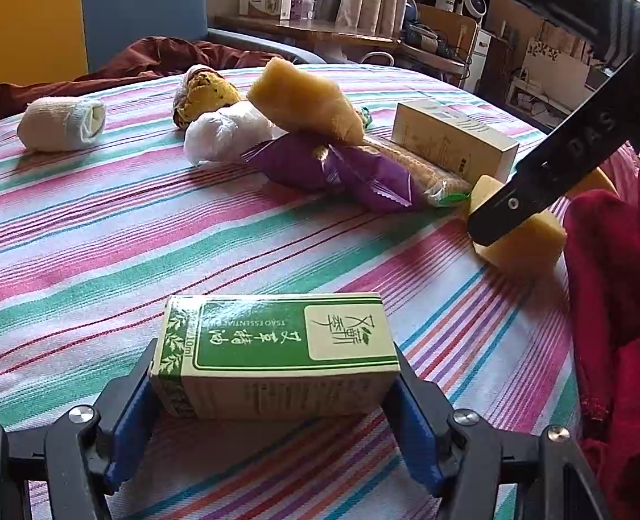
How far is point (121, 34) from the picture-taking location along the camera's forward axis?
2.162 ft

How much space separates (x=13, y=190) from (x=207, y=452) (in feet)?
0.713

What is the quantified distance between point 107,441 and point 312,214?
0.164 m

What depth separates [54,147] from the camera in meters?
0.200

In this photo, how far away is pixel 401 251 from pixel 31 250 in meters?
0.201

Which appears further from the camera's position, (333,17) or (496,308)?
(333,17)

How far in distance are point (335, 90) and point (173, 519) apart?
225 mm

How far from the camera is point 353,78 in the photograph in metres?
0.511

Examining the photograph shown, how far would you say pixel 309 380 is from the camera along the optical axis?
3.51 inches

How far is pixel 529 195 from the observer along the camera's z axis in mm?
149

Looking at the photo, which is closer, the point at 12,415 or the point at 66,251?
the point at 12,415

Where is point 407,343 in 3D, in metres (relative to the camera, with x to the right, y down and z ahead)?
(0.038, 0.036, 0.145)

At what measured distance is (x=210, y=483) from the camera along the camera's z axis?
86mm

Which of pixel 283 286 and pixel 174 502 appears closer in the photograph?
pixel 174 502

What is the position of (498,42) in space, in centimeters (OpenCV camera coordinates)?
(138.5, -156.2, 197.9)

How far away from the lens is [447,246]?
0.667 feet

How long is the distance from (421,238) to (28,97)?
45.4 centimetres

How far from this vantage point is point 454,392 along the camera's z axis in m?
0.128

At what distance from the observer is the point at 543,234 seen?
0.539 ft

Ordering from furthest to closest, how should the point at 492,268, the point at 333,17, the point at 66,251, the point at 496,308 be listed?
the point at 333,17 > the point at 492,268 > the point at 496,308 > the point at 66,251

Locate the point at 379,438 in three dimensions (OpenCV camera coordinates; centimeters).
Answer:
(2.2, 6.1, 10.8)

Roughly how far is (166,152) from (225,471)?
223 mm

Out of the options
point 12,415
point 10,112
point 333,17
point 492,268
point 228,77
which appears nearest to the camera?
point 12,415
